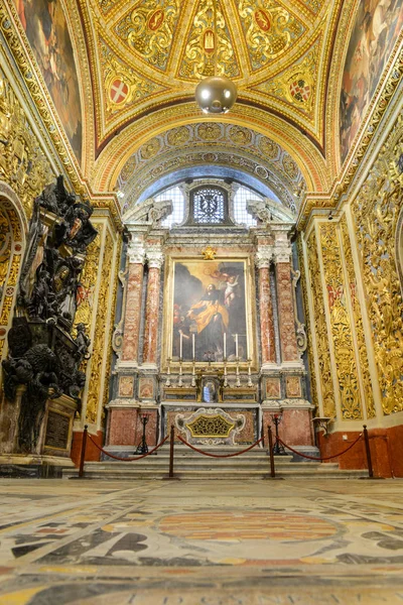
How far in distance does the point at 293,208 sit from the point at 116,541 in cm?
1215

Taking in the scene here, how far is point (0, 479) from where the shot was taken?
178 inches

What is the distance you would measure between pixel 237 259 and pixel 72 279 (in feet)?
18.8

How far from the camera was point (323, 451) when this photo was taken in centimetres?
877

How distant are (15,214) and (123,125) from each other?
5989 millimetres

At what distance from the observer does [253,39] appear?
10.6 m

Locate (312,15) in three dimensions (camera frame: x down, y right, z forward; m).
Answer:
(-7.06, 2.74, 9.81)

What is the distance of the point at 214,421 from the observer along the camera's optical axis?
9.35 m

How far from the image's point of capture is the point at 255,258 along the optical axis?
38.9ft

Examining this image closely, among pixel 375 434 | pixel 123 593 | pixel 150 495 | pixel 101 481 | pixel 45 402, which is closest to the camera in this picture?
pixel 123 593

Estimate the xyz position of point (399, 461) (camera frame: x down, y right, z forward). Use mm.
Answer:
(2562, 3197, 6434)

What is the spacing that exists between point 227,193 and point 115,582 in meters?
13.4

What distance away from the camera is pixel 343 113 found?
9617 mm

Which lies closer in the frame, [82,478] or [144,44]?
[82,478]

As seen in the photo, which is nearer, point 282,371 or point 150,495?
point 150,495

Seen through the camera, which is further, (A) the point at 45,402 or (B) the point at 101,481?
(A) the point at 45,402

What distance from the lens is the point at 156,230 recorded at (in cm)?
1195

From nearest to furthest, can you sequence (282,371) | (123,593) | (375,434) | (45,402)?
(123,593) < (45,402) < (375,434) < (282,371)

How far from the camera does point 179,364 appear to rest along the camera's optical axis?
1052cm

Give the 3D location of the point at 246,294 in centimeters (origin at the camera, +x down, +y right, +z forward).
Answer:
(-22, 129, 1151)

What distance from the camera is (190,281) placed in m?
11.7

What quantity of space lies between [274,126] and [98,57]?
16.3 feet

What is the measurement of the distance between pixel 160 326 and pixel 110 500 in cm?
934
